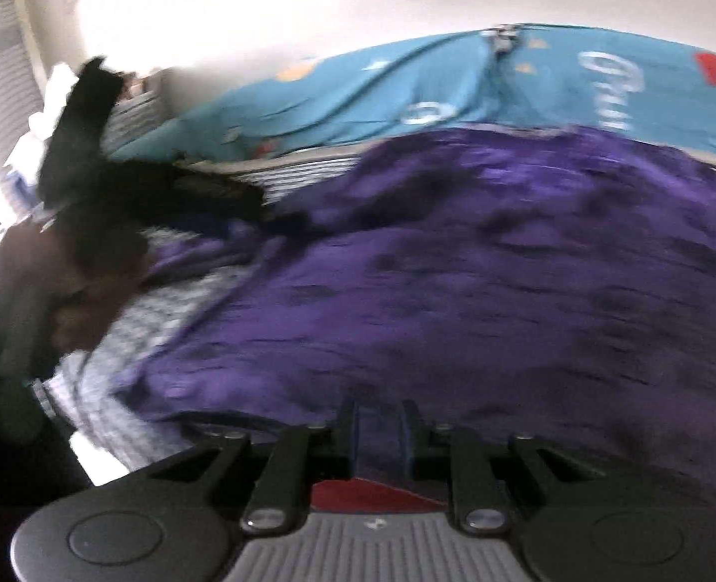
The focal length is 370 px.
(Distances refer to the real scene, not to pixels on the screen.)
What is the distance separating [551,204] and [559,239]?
0.176ft

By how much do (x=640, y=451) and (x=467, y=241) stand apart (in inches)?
7.58

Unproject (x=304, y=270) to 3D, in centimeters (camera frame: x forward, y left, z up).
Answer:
(29.9, 4.3, 1.6)

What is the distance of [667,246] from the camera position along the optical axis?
0.675ft

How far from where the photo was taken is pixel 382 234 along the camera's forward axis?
0.313 metres

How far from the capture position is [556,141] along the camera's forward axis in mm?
375

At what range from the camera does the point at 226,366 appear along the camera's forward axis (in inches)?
9.32

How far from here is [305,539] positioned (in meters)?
0.049

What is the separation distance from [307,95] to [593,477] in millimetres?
703

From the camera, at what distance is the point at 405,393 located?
180mm

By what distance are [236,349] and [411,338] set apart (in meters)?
0.122

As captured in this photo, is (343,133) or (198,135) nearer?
(343,133)

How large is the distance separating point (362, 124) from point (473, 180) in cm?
31.8

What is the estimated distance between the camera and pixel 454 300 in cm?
22.7

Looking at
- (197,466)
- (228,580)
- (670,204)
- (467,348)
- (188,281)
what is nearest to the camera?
(228,580)

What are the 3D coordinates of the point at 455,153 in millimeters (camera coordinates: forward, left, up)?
(412, -113, 164)

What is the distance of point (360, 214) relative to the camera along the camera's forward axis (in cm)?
33.5

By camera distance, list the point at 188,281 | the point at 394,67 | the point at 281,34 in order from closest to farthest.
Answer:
the point at 188,281 → the point at 394,67 → the point at 281,34

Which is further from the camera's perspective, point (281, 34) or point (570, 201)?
point (281, 34)

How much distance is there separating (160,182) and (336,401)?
155 millimetres

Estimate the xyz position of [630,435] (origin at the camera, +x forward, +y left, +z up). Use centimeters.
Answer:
(12.3, -11.9, -6.1)

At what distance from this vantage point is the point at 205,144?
0.780 metres

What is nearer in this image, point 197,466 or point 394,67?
point 197,466
